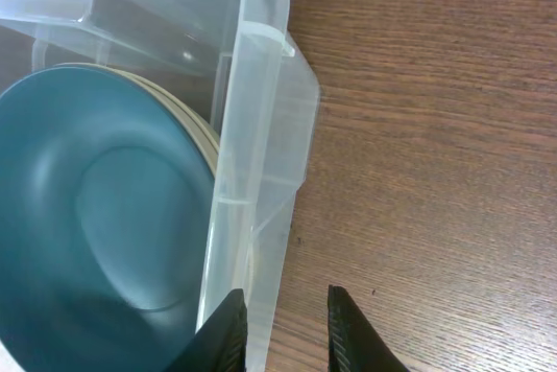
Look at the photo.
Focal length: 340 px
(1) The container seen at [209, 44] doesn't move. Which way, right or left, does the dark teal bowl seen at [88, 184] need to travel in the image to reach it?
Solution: right
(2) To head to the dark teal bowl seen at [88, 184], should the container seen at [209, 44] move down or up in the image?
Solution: down
